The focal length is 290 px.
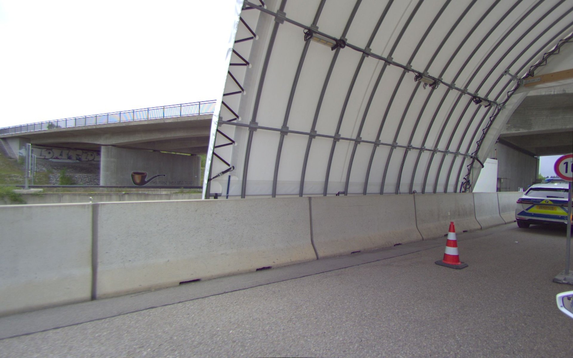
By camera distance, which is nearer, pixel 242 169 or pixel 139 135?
pixel 242 169

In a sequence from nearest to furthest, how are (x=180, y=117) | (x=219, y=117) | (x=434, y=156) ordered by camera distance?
1. (x=219, y=117)
2. (x=434, y=156)
3. (x=180, y=117)

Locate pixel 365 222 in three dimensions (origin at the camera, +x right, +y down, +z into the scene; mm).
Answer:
(1715, 887, 6540)

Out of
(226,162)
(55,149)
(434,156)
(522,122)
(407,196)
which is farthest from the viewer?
(55,149)

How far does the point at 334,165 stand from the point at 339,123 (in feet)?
3.17

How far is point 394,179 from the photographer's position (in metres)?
8.47

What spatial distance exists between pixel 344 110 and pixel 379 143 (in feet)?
5.11

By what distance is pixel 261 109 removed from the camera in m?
5.40

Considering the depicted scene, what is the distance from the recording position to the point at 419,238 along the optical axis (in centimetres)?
740

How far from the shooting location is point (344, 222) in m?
6.17

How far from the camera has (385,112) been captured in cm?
722

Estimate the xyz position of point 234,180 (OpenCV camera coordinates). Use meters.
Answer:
(-1.03, -0.01, 5.58)

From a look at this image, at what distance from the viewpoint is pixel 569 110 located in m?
16.4

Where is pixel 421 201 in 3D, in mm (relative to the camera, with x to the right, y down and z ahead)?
(3587, 524, 7921)

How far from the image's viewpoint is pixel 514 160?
69.8ft

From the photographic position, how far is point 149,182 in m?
40.7

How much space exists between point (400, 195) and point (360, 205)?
4.84ft

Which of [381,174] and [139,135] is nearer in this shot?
[381,174]

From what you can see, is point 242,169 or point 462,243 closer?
point 242,169

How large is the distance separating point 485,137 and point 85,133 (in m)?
46.5

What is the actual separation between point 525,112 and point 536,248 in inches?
567

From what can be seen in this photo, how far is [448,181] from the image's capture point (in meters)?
10.2

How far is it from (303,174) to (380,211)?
2086 mm
